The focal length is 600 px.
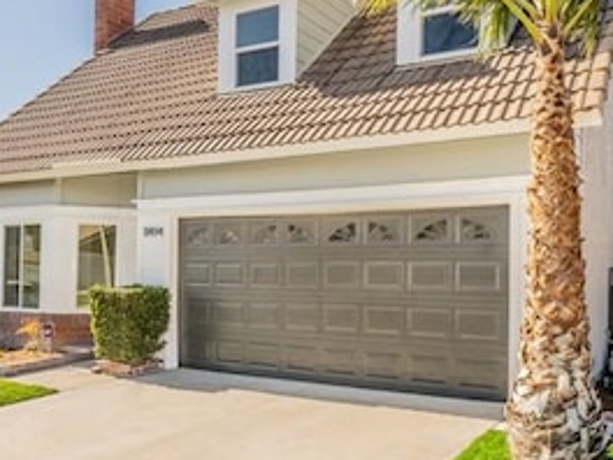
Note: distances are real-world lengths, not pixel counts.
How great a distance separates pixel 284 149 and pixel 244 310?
2894 mm

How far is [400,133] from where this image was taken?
8.09 m

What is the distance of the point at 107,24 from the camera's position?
700 inches

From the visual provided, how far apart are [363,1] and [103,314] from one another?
274 inches

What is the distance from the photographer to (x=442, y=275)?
8.12m

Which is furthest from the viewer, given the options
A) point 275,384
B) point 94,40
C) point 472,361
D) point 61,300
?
point 94,40

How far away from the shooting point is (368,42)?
35.4 feet

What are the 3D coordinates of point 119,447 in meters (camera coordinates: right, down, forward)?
(-1.94, 2.37, 6.82)

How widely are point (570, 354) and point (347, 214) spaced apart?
188 inches

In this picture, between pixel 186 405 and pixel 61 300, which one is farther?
pixel 61 300

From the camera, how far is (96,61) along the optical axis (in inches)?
667

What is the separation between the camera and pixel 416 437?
21.1ft

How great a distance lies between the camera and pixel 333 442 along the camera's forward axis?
21.2 feet

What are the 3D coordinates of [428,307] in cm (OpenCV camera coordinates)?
(177, 111, 824)

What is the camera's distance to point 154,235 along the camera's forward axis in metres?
11.6

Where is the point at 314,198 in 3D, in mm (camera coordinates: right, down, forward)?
(211, -464, 9422)

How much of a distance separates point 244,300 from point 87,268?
185 inches

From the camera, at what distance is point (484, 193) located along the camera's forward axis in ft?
25.2

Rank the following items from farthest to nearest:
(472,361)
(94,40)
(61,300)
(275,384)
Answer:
(94,40) → (61,300) → (275,384) → (472,361)

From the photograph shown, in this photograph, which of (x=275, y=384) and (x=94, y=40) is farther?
(x=94, y=40)

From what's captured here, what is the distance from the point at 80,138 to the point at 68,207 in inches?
59.8

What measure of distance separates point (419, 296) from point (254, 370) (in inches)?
134

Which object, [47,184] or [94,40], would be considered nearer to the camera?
[47,184]
